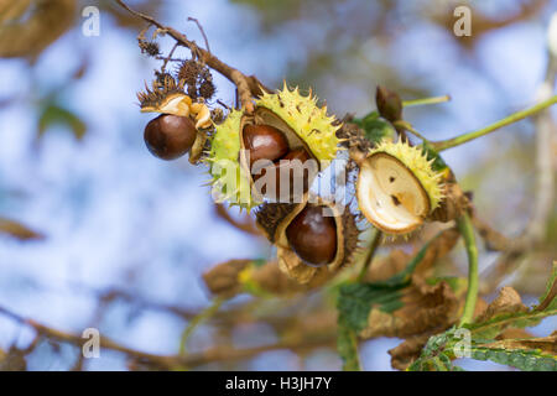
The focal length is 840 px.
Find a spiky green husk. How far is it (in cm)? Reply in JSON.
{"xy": [293, 118], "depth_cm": 38.4}
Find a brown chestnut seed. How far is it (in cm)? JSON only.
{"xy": [313, 236], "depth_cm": 40.1}
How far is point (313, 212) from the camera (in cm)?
40.6
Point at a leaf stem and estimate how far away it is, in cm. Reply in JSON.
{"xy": [470, 267], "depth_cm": 43.0}
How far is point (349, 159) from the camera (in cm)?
40.7
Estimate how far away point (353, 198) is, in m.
0.407
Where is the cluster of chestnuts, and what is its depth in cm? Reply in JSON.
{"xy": [292, 165], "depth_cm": 38.5}
